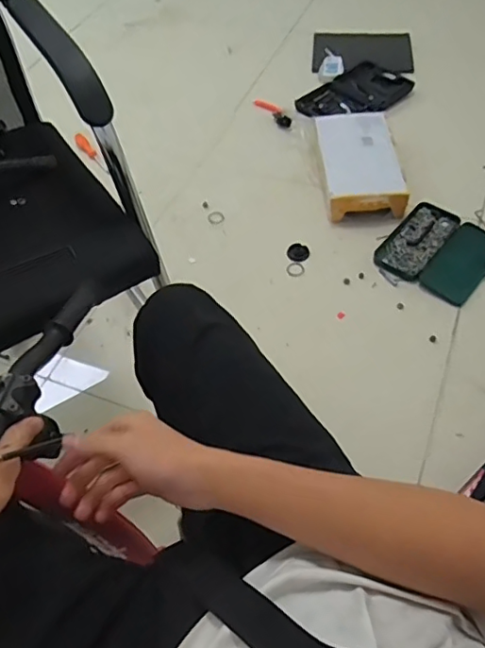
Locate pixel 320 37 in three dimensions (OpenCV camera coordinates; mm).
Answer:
(264, -969, 1900)

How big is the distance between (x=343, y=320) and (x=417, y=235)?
0.306 metres

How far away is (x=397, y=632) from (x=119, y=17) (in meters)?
2.351

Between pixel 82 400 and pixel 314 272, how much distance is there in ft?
2.007

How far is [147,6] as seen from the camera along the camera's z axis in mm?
2251

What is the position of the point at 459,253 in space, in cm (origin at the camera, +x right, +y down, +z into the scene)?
(51.7, -16.8, 131.8)

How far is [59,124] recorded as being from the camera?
3.497ft

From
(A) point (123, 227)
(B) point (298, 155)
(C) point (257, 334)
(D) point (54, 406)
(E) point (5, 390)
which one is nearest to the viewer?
(E) point (5, 390)

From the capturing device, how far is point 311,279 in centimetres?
133.5

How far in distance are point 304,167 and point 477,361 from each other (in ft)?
2.402

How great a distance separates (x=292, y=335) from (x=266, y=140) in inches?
26.70

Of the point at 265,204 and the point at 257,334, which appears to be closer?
the point at 257,334

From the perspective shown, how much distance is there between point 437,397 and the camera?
113.2 cm

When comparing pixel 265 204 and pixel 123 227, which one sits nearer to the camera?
pixel 123 227

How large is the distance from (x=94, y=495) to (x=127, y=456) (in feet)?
0.215

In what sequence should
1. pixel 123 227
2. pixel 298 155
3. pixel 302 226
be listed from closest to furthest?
pixel 123 227 → pixel 302 226 → pixel 298 155

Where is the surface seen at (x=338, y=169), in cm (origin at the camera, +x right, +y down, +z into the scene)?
(25.8, -41.6, 150.1)

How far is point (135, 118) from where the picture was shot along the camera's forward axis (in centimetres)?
174.6

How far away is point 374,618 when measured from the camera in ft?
1.224

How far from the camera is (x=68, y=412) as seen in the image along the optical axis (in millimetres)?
1143

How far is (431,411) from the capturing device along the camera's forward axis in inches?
44.18

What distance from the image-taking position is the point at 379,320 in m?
1.254

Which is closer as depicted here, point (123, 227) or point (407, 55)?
point (123, 227)
